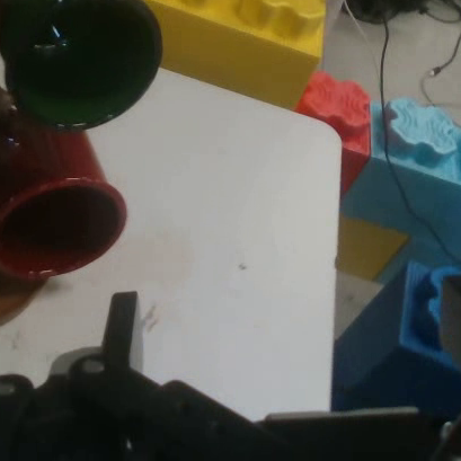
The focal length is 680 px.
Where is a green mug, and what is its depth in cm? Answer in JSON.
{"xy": [79, 37], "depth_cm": 43.0}
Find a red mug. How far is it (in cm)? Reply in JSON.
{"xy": [54, 213], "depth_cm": 53.1}
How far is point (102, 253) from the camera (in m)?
0.503
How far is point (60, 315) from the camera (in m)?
0.524
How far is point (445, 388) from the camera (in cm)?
90.1
